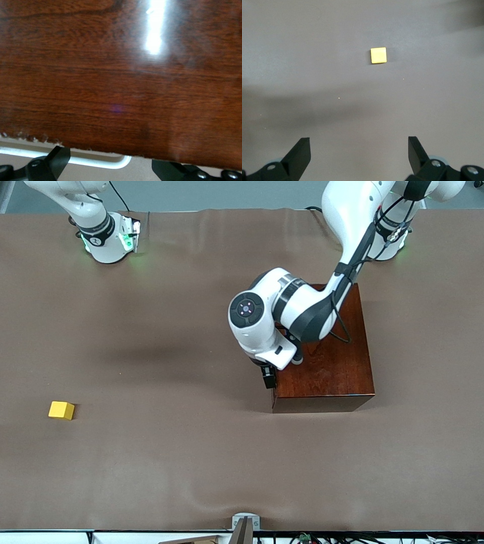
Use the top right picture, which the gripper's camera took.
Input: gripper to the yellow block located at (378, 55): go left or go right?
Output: Right.
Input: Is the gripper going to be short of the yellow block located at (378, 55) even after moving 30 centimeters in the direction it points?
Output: Yes.
